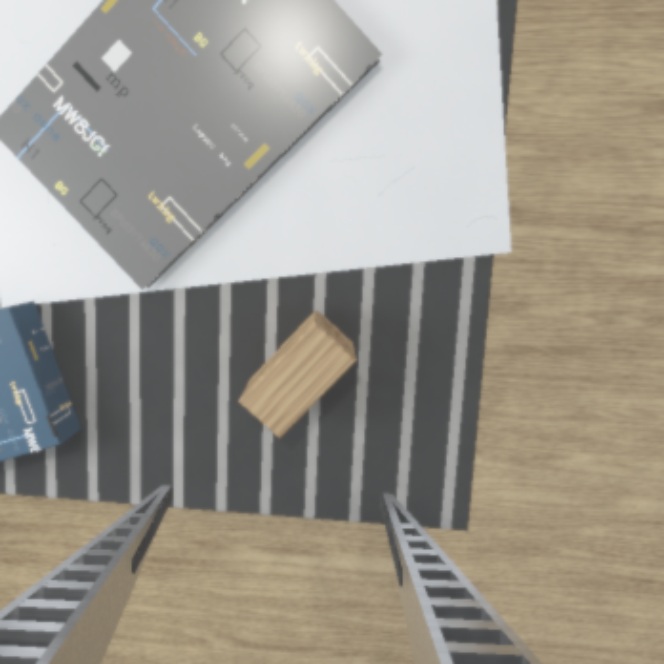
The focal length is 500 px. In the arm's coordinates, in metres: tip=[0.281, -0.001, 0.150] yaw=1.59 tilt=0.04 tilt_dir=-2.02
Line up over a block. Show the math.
Block: pixel (298, 374)
Spot straight below the gripper: (297, 388)
Offset right in the picture ≈ 0.000 m
Offset up in the picture ≈ 0.008 m
Picture right, in the arm's axes = (cos(yaw), sin(yaw)) = (cos(1.59), sin(1.59)) = (-0.019, 1.000)
Picture up, in the arm's axes = (-sin(yaw), cos(yaw)) = (-1.000, -0.019)
Move = offset right · picture right + offset up · picture up = 0.000 · (-0.019, 1.000) + 0.008 · (-1.000, -0.019) = (-0.008, 0.000) m
New position = tip + move = (0.281, -0.001) + (-0.008, 0.000) = (0.273, -0.001) m
Length of the move = √((-0.008)² + 0.000²) = 0.008 m
Already lined up (within 0.02 m)? 0.008 < 0.02, so yes
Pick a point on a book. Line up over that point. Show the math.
Book: pixel (186, 84)
Spot straight below the gripper: (297, 388)
Offset right in the picture ≈ -0.072 m
Offset up in the picture ≈ 0.172 m
Picture right, in the arm's axes = (cos(yaw), sin(yaw)) = (cos(1.59), sin(1.59)) = (-0.019, 1.000)
Picture up, in the arm's axes = (-sin(yaw), cos(yaw)) = (-1.000, -0.019)
Move = offset right · picture right + offset up · picture up = -0.072 · (-0.019, 1.000) + 0.172 · (-1.000, -0.019) = (-0.171, -0.075) m
New position = tip + move = (0.281, -0.001) + (-0.171, -0.075) = (0.110, -0.076) m
Length of the move = √((-0.171)² + (-0.075)²) = 0.187 m
Already lined up (within 0.02 m)? 0.187 ≥ 0.02, so no
